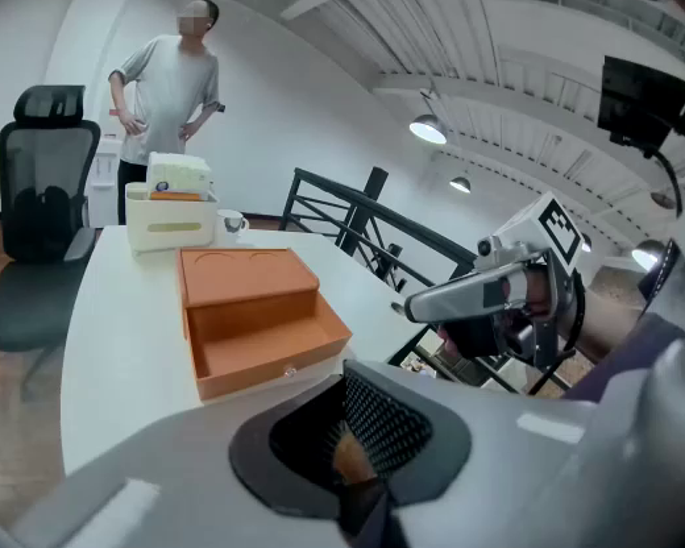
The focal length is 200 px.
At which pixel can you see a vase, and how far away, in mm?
There isn't a vase in this view.

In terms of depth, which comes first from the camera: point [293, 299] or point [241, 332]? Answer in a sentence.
Pretty sure it's point [241, 332].

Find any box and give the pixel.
[258, 319]

